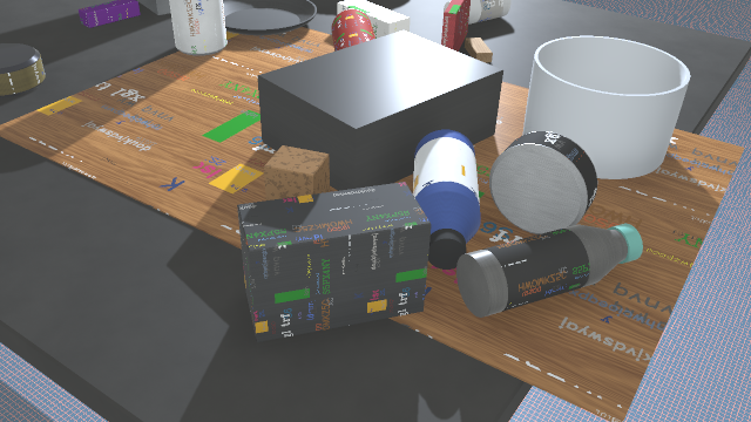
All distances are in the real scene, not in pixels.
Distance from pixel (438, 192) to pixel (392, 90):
14.8 cm
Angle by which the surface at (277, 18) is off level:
0°
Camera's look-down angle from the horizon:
35°
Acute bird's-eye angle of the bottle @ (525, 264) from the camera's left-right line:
24°
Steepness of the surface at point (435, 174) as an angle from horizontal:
22°
